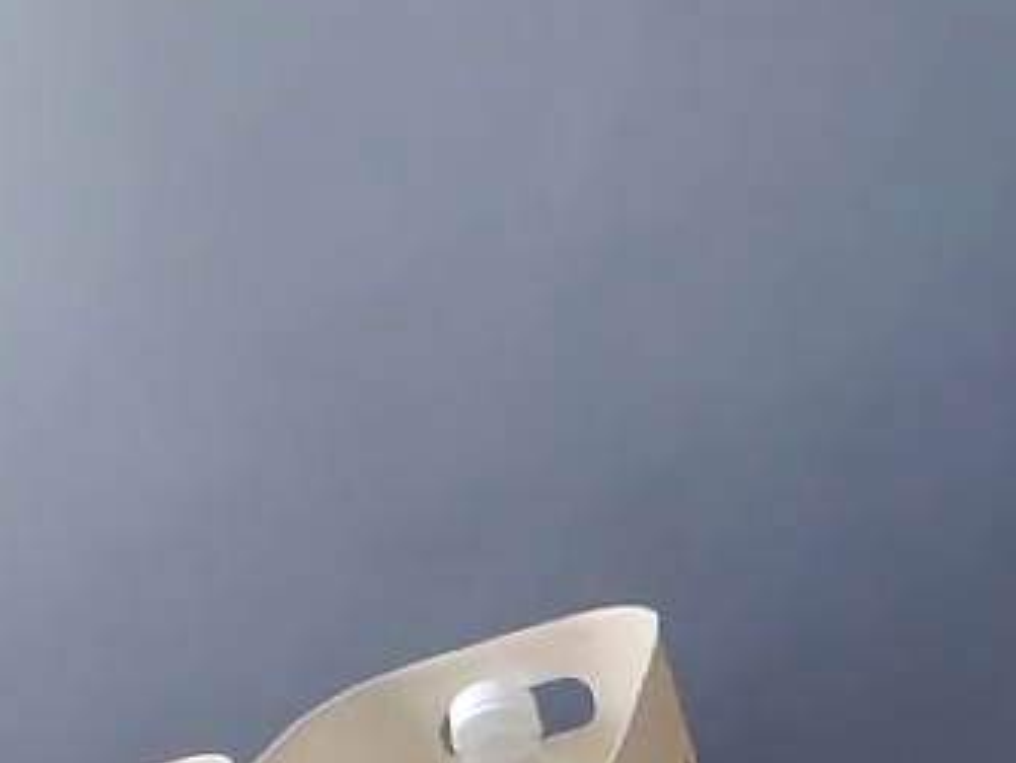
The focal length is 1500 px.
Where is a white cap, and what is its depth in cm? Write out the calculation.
Position in the image: (491, 712)
Edge pixels: (448, 720), (538, 706)
Apparent size = √((538 - 448)² + (720 - 706)²) = 91 px
Actual size ≈ 4.2 cm
Depth = focal length · actual size / apparent size = 1500 · 4.2 / 91 = 69.2 cm
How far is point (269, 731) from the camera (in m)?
1.036
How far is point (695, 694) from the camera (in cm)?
102.2
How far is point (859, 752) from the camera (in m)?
1.027
